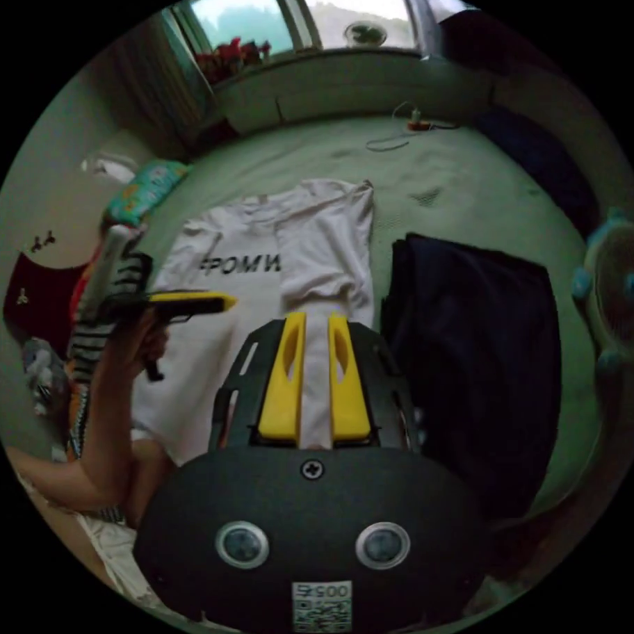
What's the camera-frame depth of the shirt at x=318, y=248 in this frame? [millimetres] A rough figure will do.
approx. 405 millimetres
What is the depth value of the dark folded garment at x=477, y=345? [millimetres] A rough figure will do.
approx. 188 millimetres
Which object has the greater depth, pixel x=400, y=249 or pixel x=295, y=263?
pixel x=295, y=263
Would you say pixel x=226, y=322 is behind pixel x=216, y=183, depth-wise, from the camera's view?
nope
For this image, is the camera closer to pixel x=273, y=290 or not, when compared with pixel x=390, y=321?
nope
